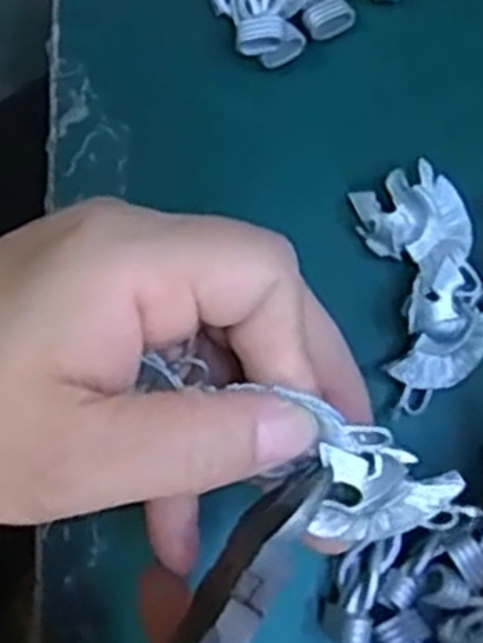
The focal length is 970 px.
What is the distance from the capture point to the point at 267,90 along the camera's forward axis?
309 millimetres

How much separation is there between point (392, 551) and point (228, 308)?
107 millimetres

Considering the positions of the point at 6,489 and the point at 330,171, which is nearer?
the point at 6,489

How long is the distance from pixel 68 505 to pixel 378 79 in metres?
0.182

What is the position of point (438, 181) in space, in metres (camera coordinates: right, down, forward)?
(0.058, -0.042, 0.295)

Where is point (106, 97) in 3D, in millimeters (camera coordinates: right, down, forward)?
(-43, -72, 305)

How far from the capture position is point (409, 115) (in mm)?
314

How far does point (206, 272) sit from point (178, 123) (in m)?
0.123

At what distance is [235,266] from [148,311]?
0.066 ft

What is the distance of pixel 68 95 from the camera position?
0.302 meters

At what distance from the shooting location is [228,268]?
7.83 inches

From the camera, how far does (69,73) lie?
0.303 metres

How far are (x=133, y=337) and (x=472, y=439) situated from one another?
137 mm

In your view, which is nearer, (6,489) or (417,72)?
(6,489)

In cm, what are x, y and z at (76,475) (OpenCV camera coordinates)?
(-3.3, 3.0, 19.3)

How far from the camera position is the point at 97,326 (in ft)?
0.632

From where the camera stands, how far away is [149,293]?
0.636 ft

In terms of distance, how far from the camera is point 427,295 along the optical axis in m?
0.289

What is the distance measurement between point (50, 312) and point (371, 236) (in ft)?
0.438

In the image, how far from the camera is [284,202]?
0.307 m
